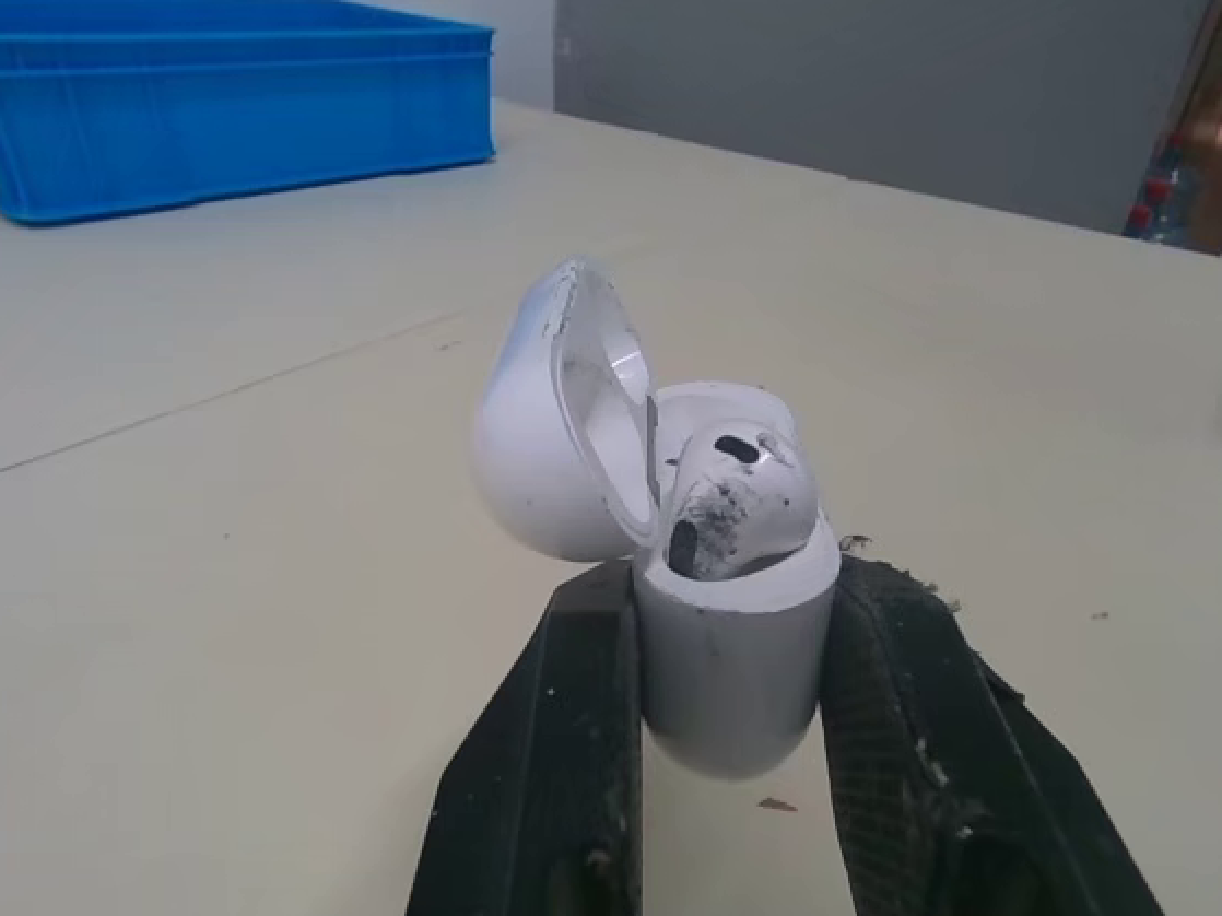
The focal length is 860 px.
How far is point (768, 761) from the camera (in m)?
0.088
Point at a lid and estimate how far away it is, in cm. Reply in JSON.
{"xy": [567, 416], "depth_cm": 7.6}
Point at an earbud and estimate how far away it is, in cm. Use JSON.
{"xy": [742, 510], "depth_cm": 7.6}
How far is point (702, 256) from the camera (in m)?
0.436
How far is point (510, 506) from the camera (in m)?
0.079
